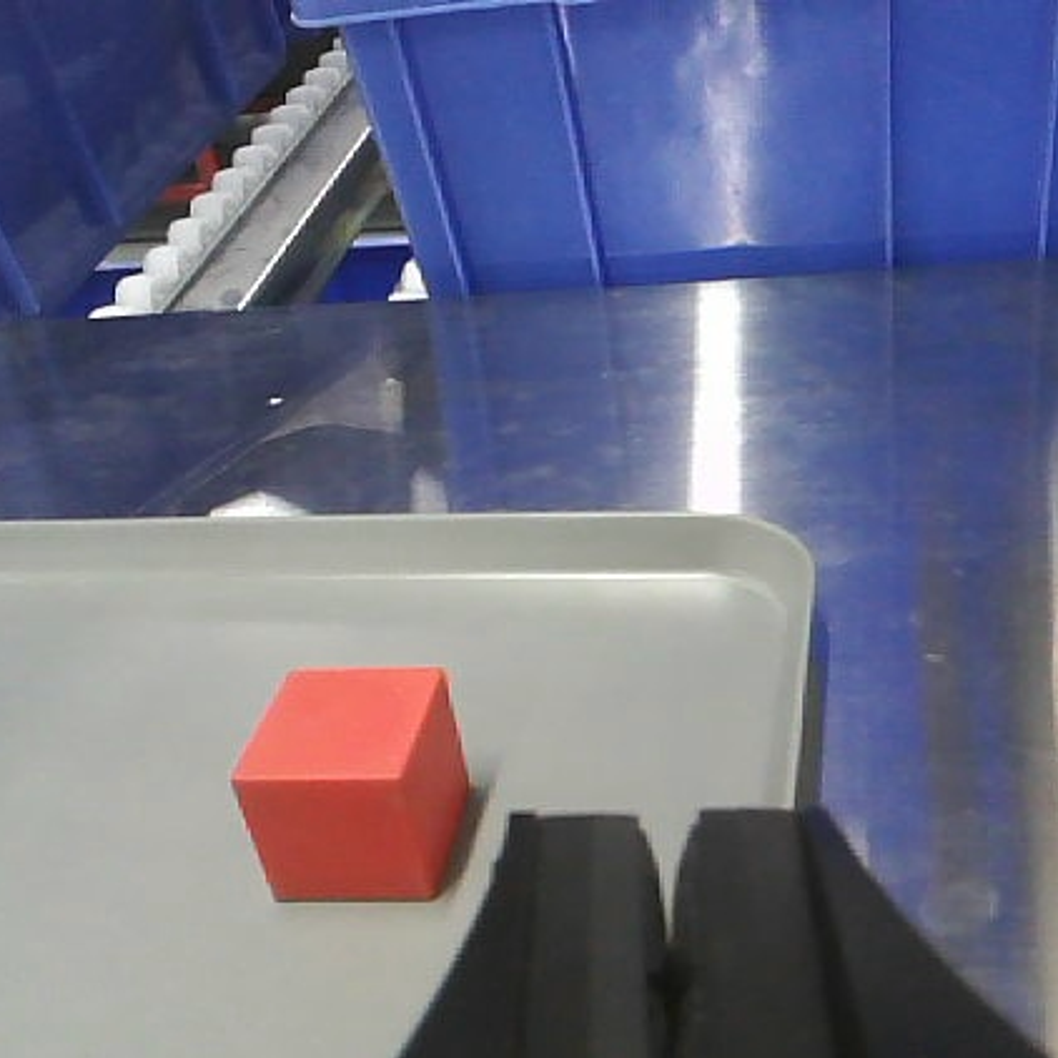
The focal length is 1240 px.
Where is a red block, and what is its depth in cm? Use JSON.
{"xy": [354, 785], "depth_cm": 24.6}
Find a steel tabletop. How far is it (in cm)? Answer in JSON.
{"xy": [1044, 555], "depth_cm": 35.7}
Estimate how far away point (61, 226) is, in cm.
71.7
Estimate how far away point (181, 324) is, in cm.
60.4
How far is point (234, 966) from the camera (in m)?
0.253
